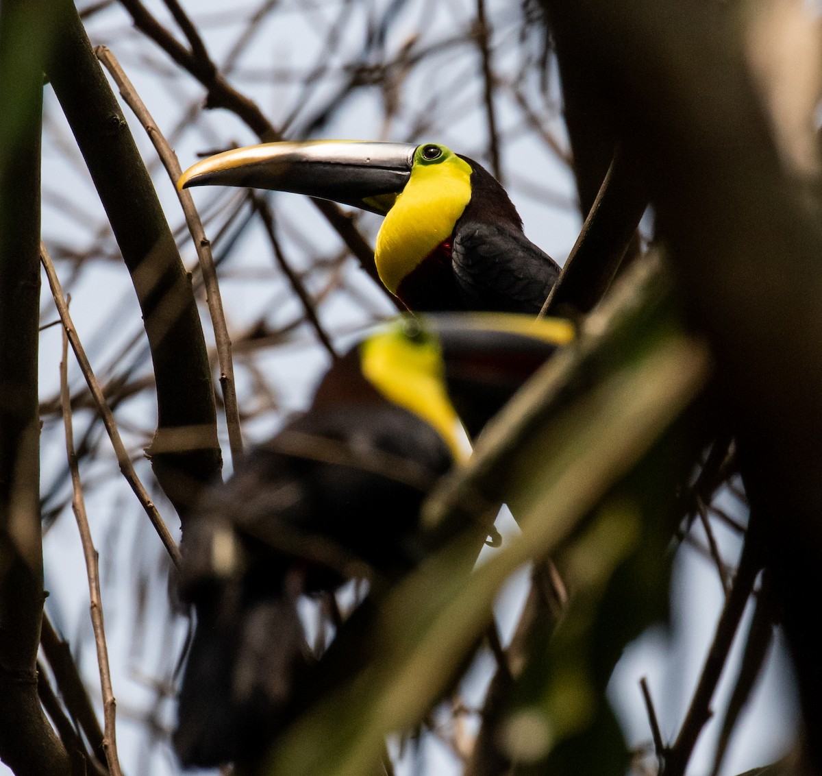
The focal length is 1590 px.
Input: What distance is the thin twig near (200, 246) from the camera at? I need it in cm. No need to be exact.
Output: 92 cm.
